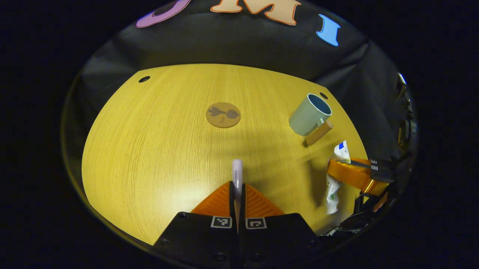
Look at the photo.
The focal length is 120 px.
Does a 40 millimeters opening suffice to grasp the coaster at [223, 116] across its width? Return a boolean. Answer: false
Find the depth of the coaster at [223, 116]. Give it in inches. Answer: 11.2
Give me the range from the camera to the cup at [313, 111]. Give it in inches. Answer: 8.6
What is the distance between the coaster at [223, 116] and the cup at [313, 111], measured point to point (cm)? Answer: 20.9
